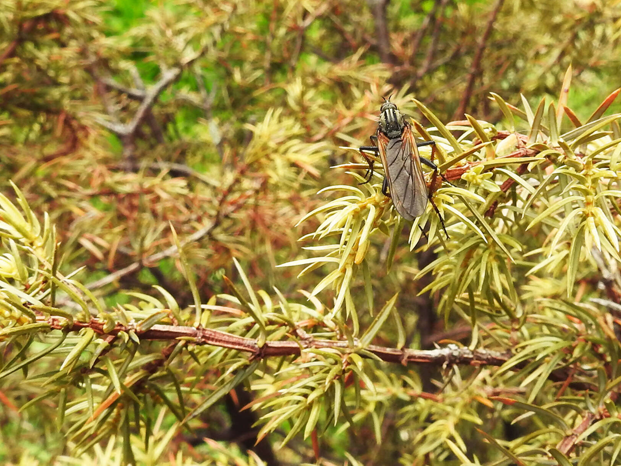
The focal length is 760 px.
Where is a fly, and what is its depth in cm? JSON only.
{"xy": [400, 163], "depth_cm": 7.9}
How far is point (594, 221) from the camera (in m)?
0.07
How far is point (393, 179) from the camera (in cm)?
7.8
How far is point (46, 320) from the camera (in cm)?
7.9
